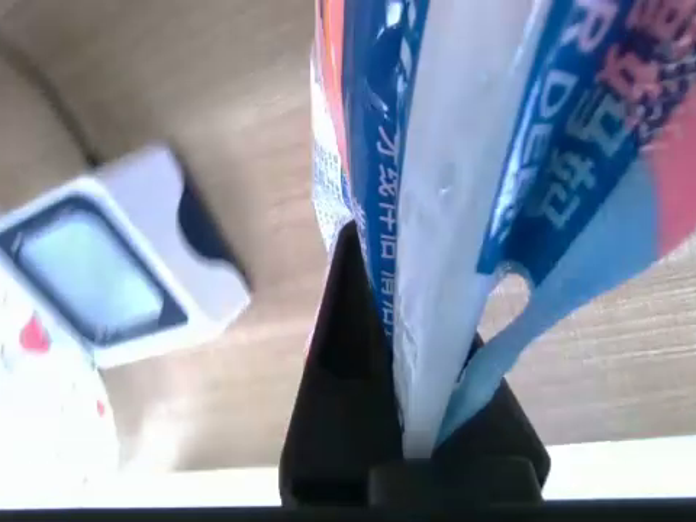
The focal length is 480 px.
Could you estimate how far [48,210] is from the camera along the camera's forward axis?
238 millimetres

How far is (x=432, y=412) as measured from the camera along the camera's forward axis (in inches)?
2.72

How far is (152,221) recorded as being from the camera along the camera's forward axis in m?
0.238

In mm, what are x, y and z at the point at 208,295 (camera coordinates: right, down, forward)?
(-75, 18, 254)

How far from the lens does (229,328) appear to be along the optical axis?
0.888 feet

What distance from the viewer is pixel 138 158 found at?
23.5 cm

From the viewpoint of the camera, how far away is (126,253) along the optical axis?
0.241m

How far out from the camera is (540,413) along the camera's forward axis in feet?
0.811

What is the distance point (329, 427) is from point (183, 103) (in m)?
0.192

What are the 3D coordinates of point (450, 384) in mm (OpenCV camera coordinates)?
(14, 17, 67)

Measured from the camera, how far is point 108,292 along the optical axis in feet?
0.839

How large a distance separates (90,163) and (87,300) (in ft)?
0.250

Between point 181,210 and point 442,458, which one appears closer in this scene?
point 442,458

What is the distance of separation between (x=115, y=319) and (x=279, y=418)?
0.377 ft

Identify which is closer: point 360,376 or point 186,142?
point 360,376

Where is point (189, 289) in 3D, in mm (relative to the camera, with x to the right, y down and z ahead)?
(-84, 15, 249)

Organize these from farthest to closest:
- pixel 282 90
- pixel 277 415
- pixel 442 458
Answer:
1. pixel 277 415
2. pixel 282 90
3. pixel 442 458

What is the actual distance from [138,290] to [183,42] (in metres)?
0.127

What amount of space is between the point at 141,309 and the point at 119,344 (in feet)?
0.108

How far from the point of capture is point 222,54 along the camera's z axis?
0.208m

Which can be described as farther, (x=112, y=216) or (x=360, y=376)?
(x=112, y=216)

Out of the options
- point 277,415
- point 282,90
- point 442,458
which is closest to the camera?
point 442,458
